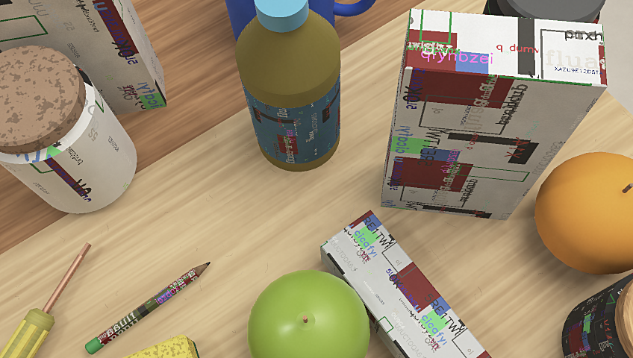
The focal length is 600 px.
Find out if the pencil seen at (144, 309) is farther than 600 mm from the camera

nope

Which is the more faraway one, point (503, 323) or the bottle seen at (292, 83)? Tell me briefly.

Probably point (503, 323).

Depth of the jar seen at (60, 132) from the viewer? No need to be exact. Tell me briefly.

Around 366 mm.

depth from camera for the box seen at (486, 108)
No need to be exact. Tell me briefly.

About 307 mm.

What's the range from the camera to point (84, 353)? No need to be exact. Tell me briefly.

Looks like 416 mm.

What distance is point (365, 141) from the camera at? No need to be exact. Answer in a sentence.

It's roughly 475 mm from the lens.

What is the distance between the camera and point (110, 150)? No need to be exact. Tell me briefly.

Maybe 417 mm.

